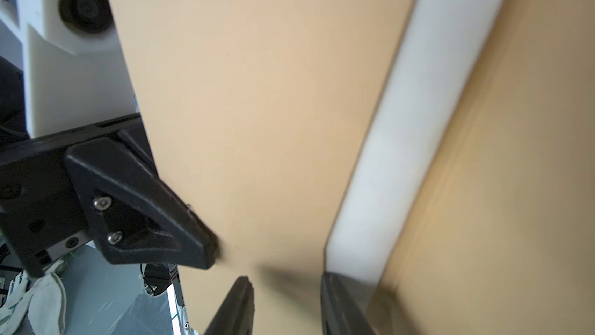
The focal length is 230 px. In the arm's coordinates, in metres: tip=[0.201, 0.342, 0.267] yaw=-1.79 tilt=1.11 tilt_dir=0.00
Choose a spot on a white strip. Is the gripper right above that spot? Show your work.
White strip: at (398, 148)
Going straight down, the gripper lands at: (283, 291)
Error right in the picture ~ 0.049 m
Error up in the picture ~ 0.020 m
Picture right, in the arm's axes = (cos(yaw), sin(yaw)) = (cos(-1.79), sin(-1.79)) = (-0.217, -0.976)
Picture up, in the arm's axes = (-sin(yaw), cos(yaw)) = (0.976, -0.217)
Move = error right * picture right + error up * picture up = 0.049 * (-0.217, -0.976) + 0.020 * (0.976, -0.217) = (0.009, -0.052) m
Target = tip + move = (0.201, 0.342) + (0.009, -0.052) = (0.210, 0.290) m
Length of the move = sqrt(0.009**2 + (-0.052)**2) = 0.053 m
Lined up (within 0.02 m)? 0.053 >= 0.02, so no
